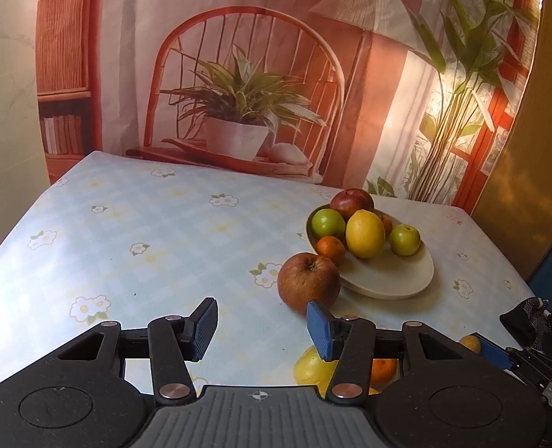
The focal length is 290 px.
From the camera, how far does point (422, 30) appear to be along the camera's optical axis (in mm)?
462

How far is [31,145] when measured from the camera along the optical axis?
0.62 m

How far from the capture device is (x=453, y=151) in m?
0.64

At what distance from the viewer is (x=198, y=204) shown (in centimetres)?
42.7

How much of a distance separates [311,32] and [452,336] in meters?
0.56

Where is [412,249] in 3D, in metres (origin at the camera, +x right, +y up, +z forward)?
(0.199, -0.036, 0.393)

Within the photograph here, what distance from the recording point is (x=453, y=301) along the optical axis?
355 mm

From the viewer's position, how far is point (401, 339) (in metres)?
0.09

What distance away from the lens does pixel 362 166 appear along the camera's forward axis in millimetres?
676

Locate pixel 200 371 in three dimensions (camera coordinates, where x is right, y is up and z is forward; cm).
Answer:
(-6.4, -12.8, 22.5)

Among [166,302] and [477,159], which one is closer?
[166,302]

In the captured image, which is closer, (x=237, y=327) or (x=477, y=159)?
(x=237, y=327)

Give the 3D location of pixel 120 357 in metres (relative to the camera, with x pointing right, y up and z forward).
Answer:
(-0.047, -0.041, 0.074)

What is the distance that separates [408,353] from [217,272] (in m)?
0.27

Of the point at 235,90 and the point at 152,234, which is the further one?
the point at 235,90

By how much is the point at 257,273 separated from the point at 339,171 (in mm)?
424

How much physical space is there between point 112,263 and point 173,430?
30.6 cm

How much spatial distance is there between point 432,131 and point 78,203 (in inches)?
29.47

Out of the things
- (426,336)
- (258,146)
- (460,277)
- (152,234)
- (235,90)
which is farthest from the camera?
(258,146)

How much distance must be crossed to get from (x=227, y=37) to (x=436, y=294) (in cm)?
57.2

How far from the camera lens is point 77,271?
0.898ft

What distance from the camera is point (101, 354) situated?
0.218ft

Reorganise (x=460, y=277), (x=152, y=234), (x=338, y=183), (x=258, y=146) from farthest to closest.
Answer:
1. (x=338, y=183)
2. (x=258, y=146)
3. (x=460, y=277)
4. (x=152, y=234)
